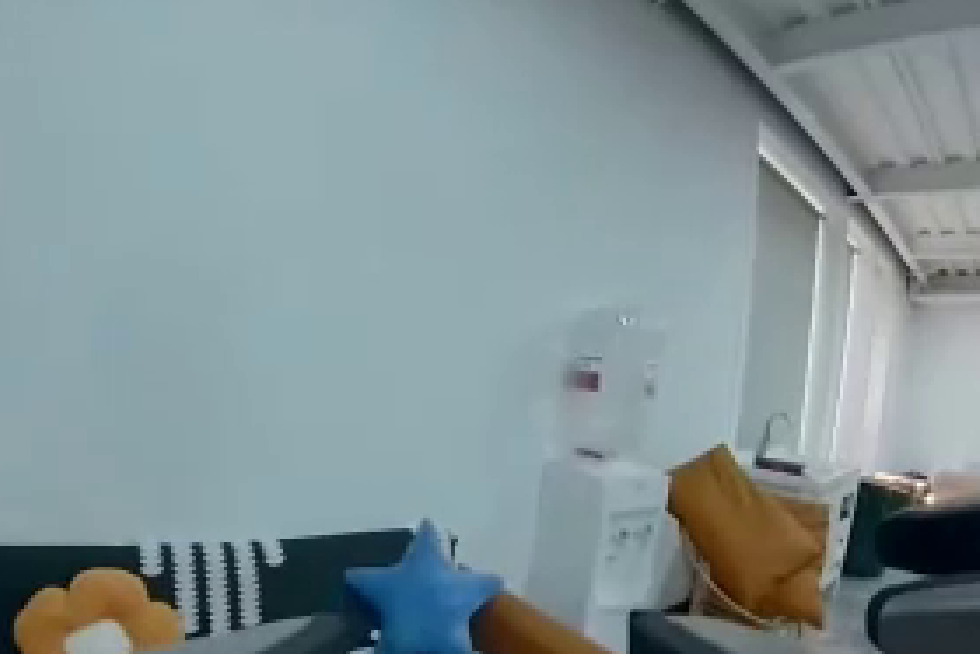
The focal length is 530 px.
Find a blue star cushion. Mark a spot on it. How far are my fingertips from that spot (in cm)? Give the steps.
Where the fingertips would meet: pixel (525, 612), depth: about 11.0 cm
Blue star cushion: pixel (418, 596), depth: about 113.8 cm
Ahead = object depth - fingertip depth = 113.8 - 11.0 = 102.8 cm
Right of the fingertips: about -16.8 cm
Down from the fingertips: about 46.1 cm
Total distance = sqrt(ahead^2 + right^2 + down^2) = sqrt(102.8^2 + (-16.8)^2 + 46.1^2) = 113.9 cm
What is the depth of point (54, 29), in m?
0.794
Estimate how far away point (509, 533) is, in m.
1.601
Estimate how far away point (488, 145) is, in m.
1.495
